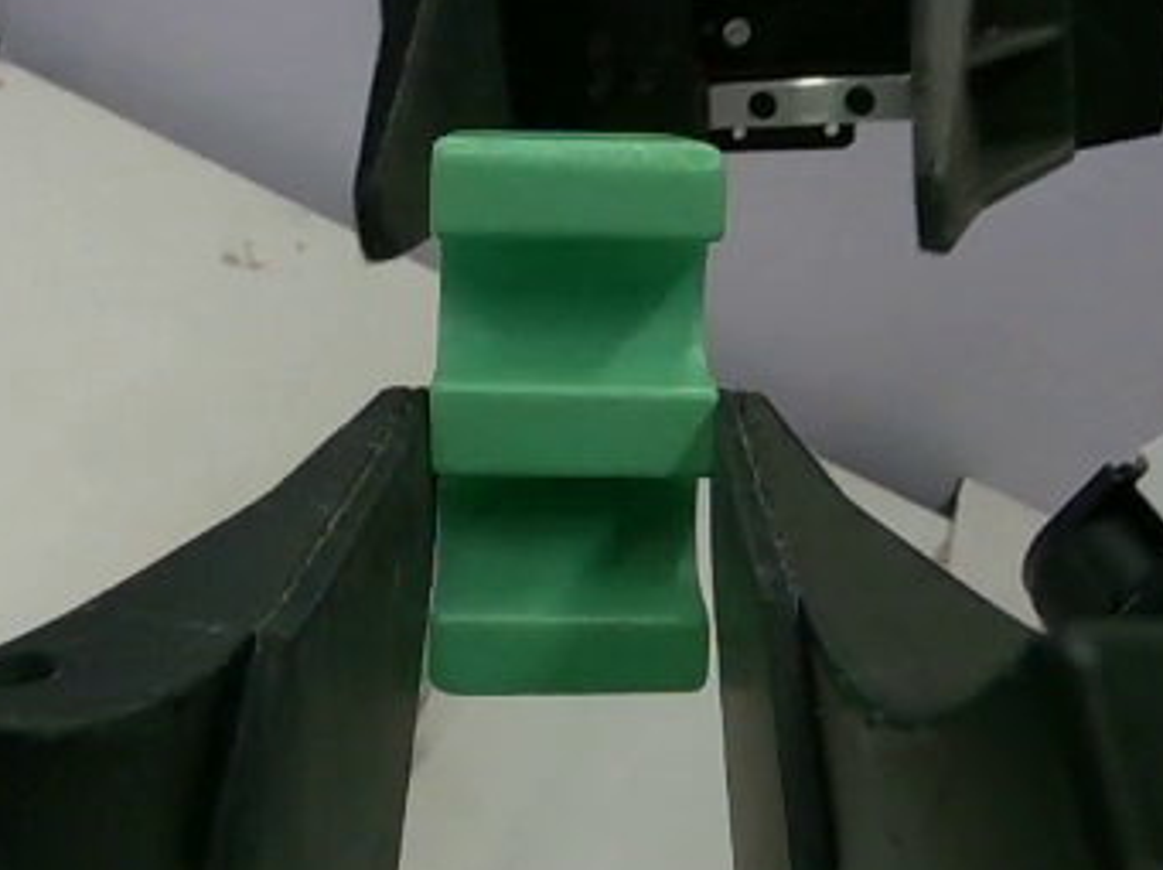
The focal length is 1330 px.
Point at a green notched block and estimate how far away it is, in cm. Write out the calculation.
Pixel: (578, 394)
Edges: (572, 695), (580, 139)
Span in the image = √((580 - 572)² + (695 - 139)²) = 556 px
Physical span ≈ 6.6 cm
Distance = focal length × physical span / span in the image = 1330 × 6.6 / 556 = 15.8 cm
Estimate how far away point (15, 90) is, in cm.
88.1
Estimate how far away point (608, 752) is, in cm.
54.2
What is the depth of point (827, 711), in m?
0.070
